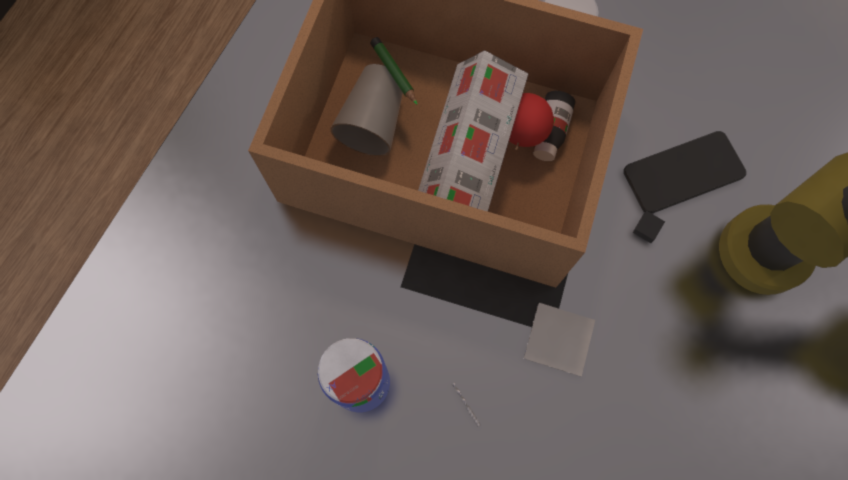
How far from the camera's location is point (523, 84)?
871mm

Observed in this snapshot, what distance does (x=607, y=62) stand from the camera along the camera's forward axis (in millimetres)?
904

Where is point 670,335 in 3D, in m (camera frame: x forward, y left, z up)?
(0.902, -0.324, -0.126)

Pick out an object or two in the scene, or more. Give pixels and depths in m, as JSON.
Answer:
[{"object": "box", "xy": [474, 131], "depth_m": 0.840}, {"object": "cup", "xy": [369, 113], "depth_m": 0.899}]

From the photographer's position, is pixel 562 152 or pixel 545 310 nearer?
pixel 545 310

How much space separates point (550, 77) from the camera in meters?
0.98

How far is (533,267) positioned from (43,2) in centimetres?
194.7

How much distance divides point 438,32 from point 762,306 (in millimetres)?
576

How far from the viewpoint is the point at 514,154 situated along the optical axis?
3.191ft

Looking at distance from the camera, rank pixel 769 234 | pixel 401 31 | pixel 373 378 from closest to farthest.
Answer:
pixel 373 378 < pixel 769 234 < pixel 401 31

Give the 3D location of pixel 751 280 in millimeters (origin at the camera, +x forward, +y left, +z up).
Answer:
(891, -426, -53)

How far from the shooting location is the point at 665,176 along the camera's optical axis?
959mm

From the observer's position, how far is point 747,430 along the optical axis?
86.7 cm

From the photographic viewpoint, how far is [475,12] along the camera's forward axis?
35.14 inches

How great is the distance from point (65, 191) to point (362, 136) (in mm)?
1316

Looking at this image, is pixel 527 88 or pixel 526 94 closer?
pixel 526 94

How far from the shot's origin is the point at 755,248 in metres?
0.89

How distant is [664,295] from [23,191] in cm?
176.6
